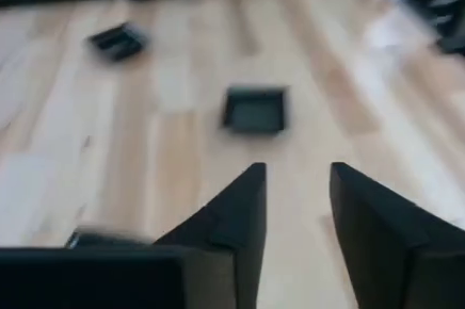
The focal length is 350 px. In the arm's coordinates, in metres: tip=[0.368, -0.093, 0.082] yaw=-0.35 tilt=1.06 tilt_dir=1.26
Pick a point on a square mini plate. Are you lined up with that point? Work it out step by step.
Square mini plate: pixel (256, 104)
Where the gripper would land, going straight down: (300, 300)
Offset right in the image ≈ -0.033 m
Offset up in the image ≈ 0.185 m
Image right, in the arm's axes = (cos(yaw), sin(yaw)) = (cos(-0.35), sin(-0.35)) = (0.939, -0.343)
Image up, in the arm's axes = (-sin(yaw), cos(yaw)) = (0.343, 0.939)
Move = offset right × image right + offset up × image up = -0.033 × (0.939, -0.343) + 0.185 × (0.343, 0.939) = (0.032, 0.185) m
New position = tip + move = (0.368, -0.093) + (0.032, 0.185) = (0.400, 0.092) m
Distance to move = √(0.032² + 0.185²) = 0.188 m
Lined up (within 0.02 m)? 0.188 ≥ 0.02, so no
